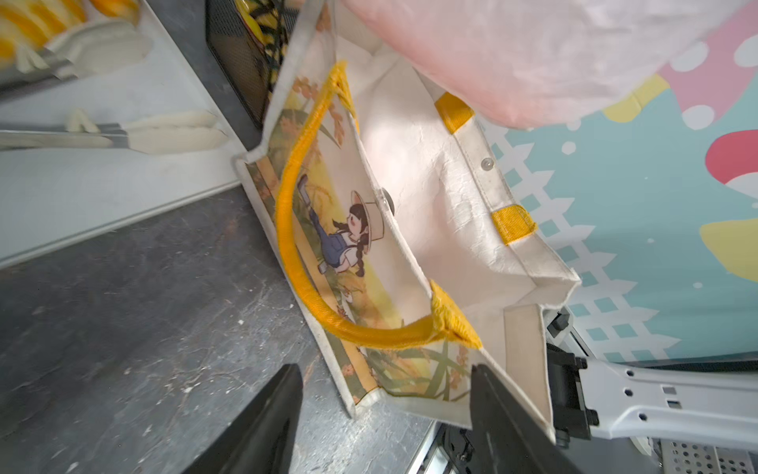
the yellow handle at pixel (287, 229) observed depth ... 248 millimetres
the yellow handle at pixel (287, 229) offset left or right ... left: 88 millimetres
